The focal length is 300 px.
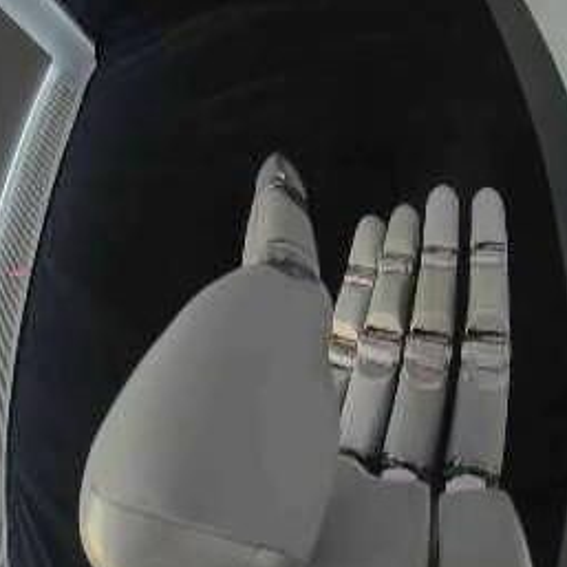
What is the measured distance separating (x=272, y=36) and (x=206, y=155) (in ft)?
1.226

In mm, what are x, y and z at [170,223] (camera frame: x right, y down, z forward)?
(-292, -124, 747)

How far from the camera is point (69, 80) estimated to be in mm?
1256

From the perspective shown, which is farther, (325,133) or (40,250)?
(40,250)

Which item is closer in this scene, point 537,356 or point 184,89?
point 537,356

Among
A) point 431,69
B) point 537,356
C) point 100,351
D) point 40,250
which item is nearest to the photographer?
point 537,356

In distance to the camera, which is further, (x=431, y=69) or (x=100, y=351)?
(x=100, y=351)

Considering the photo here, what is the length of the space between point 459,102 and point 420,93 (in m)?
0.089

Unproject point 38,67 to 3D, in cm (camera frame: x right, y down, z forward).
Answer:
(-130.2, -92.5, 111.5)

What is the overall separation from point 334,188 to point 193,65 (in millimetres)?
685

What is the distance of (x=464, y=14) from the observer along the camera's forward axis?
58.2 cm

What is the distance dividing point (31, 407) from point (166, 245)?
28.60 inches

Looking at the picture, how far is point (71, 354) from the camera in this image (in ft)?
2.545

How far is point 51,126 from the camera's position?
1.168 metres

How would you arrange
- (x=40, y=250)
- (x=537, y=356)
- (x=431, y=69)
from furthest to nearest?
(x=40, y=250) → (x=431, y=69) → (x=537, y=356)

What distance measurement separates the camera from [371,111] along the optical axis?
2.007 feet

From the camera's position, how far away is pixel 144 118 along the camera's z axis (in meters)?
0.935

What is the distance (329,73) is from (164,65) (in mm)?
696

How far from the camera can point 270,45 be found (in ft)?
2.601

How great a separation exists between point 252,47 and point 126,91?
605 mm

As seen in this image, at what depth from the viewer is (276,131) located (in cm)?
69.4

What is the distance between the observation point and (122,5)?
122.4 centimetres

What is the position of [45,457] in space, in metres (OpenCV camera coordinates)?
(-0.760, 0.456, 0.721)
